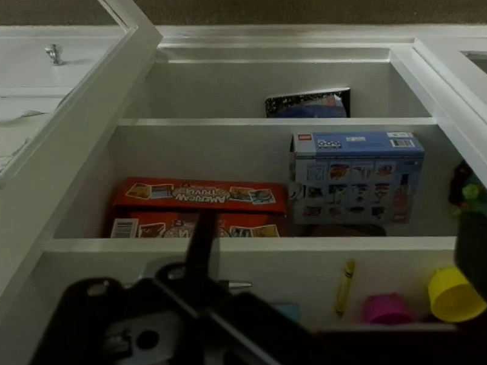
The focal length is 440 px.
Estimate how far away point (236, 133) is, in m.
0.727
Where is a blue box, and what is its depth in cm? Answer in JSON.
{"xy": [356, 177], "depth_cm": 70.2}
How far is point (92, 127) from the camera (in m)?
0.559
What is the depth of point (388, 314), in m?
0.473
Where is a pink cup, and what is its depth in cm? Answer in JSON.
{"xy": [387, 310], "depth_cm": 47.6}
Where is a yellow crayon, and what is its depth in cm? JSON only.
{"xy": [345, 287], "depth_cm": 48.9}
